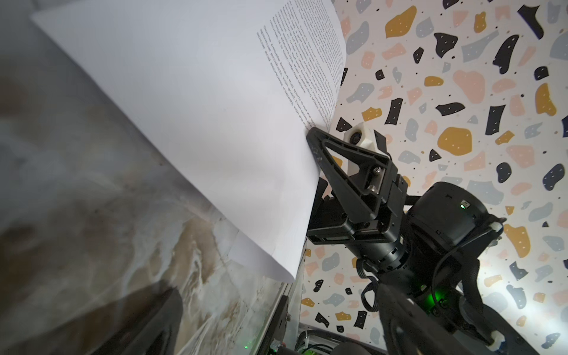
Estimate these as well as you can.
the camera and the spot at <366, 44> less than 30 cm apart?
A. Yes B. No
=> B
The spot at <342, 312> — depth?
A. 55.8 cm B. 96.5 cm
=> A
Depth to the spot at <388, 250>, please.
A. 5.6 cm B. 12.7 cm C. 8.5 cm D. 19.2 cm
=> D
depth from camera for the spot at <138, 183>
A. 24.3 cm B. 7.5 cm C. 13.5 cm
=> B
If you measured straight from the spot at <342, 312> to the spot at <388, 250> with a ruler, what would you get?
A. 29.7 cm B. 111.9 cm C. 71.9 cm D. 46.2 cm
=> D
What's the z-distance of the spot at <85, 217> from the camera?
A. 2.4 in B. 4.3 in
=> A
